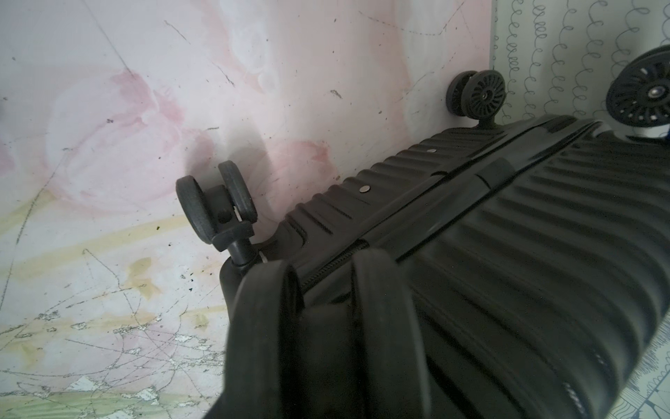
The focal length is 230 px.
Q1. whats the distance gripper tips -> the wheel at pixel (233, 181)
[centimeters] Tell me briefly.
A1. Estimated at 14.3 centimeters.

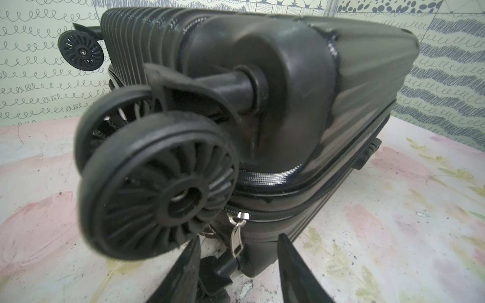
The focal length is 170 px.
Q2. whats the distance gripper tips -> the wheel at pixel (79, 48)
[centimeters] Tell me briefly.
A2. Estimated at 33.4 centimeters.

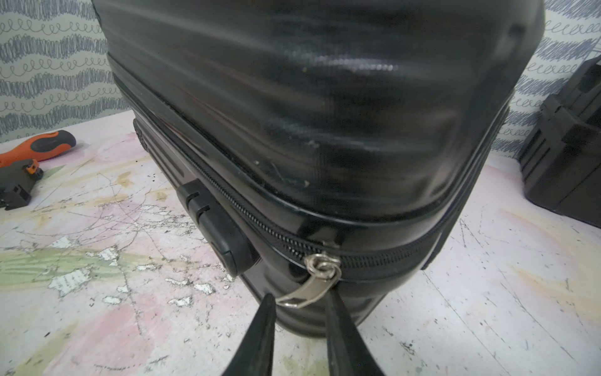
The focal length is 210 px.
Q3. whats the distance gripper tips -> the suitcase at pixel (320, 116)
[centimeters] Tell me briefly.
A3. Estimated at 7.7 centimeters.

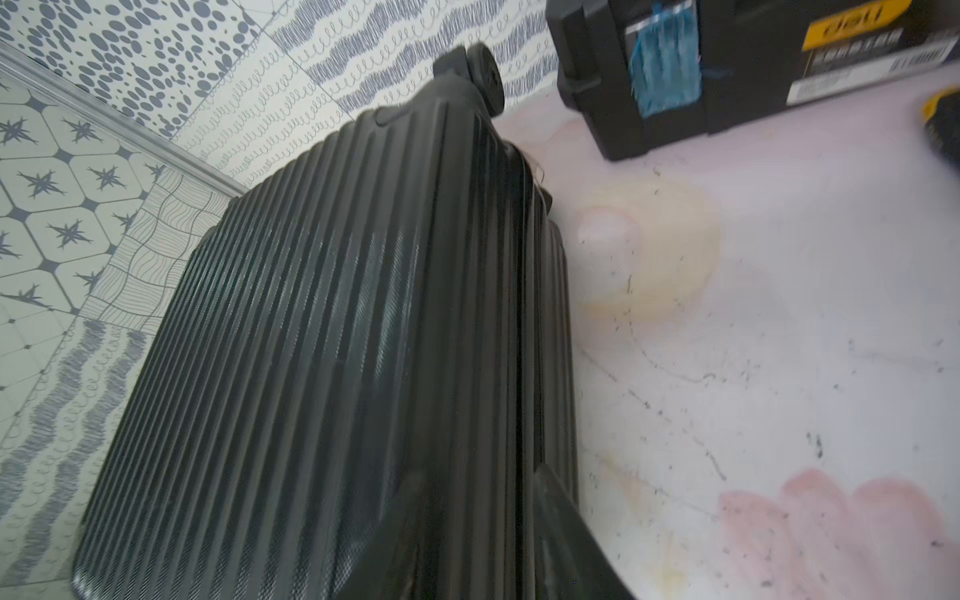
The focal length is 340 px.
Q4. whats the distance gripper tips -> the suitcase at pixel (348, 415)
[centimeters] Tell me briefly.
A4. Estimated at 5.3 centimeters.

